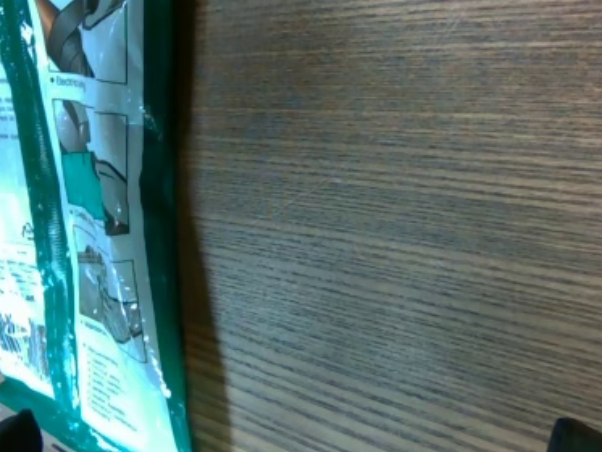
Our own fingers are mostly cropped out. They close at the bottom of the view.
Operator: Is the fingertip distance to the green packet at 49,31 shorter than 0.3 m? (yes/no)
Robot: Yes.
